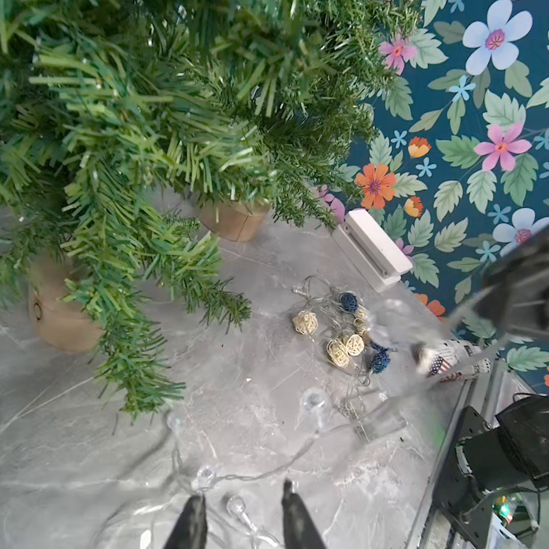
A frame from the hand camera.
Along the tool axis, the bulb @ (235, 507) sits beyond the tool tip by 5.6 in.
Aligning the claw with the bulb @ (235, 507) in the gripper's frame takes 0.5 in to the left and 7.8 in down.
